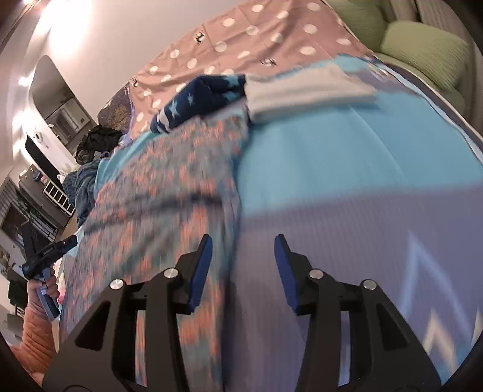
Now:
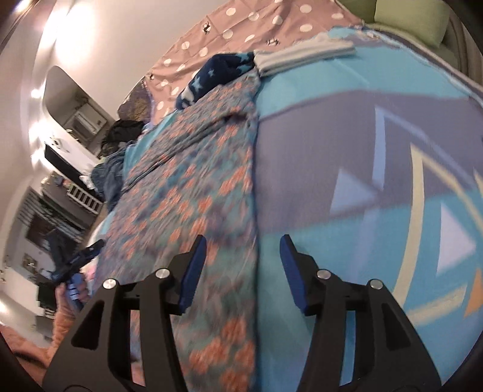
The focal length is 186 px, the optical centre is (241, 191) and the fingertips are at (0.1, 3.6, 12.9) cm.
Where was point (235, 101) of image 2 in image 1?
[210, 167]
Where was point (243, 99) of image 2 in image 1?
[220, 166]
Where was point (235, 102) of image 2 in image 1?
[209, 168]
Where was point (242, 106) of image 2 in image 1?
[219, 185]
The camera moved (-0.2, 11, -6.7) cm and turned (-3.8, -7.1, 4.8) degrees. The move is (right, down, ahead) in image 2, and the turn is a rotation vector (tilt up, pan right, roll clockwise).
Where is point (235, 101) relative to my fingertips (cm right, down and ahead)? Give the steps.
Match in image 1: (210, 167)
Lens distortion: too large to triangulate
Depth by eye: about 29.7 cm
Right of the camera: about -1.1 cm
Down from the camera: about -15.7 cm
From the fingertips = (right, down, depth) - fingertips = (-1.1, -15.7, 29.7) - (0.1, 3.6, 12.9) = (-1.2, -19.3, 16.8) cm
Between the fingers? no
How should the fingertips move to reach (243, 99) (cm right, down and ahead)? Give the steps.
Match in image 1: (220, 166)
Lens distortion: too large to triangulate
Depth by eye: about 28.4 cm
Right of the camera: about 0.2 cm
Down from the camera: about -15.5 cm
From the fingertips = (right, down, depth) - fingertips = (0.2, -15.5, 28.4) - (0.1, 3.6, 12.9) = (0.1, -19.1, 15.5) cm
Between the fingers? no
